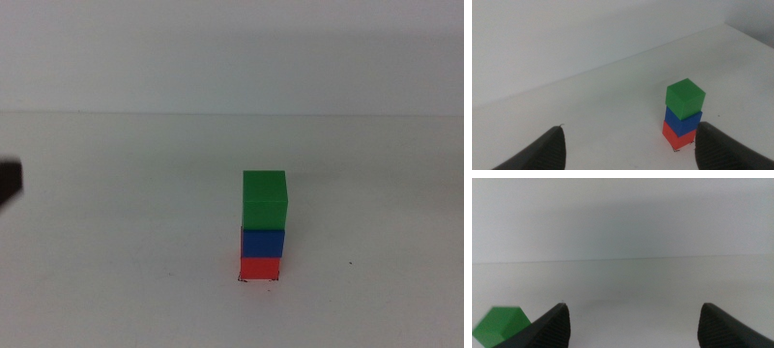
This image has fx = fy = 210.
Distance from the end of the fingers to the green cube at column 500, row 327, please. Tell me briefly.
approx 0.274 m
